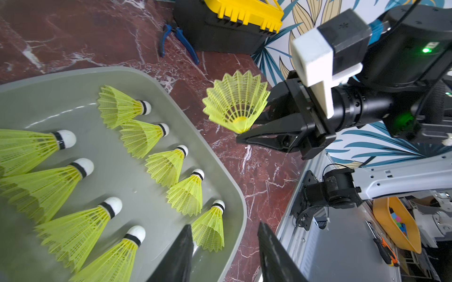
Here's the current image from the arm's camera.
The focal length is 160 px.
is a 10 cm opening between the fingers too small for the pinched shuttlecock seen at (x=234, y=102)?
no
With the shallow grey-beige plastic tray seen at (x=47, y=103) as the reference, is the pinched shuttlecock seen at (x=234, y=102) to its left or right in the image?
right
